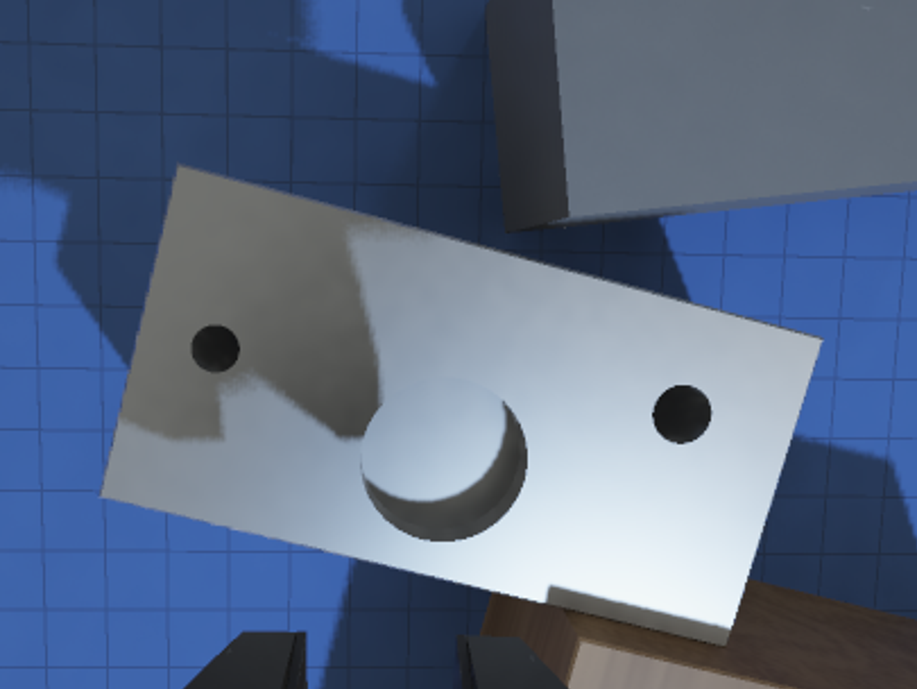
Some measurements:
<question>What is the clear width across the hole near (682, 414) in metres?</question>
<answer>0.010</answer>
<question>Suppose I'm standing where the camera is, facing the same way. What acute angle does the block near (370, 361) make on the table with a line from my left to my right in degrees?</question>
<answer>15</answer>
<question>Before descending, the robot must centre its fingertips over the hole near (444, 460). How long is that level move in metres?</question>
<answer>0.021</answer>
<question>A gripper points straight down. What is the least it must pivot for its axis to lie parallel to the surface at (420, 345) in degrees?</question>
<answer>90</answer>
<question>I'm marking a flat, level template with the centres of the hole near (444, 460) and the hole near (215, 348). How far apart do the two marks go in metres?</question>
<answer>0.042</answer>
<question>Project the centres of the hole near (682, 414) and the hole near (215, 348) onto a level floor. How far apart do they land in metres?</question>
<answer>0.079</answer>
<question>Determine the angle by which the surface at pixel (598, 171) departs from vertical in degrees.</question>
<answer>90</answer>
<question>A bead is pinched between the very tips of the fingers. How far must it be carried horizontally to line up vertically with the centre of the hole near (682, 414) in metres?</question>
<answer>0.058</answer>
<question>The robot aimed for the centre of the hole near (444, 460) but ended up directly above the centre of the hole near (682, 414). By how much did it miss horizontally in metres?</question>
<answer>0.041</answer>
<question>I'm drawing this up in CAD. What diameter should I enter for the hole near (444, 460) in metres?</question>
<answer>0.028</answer>
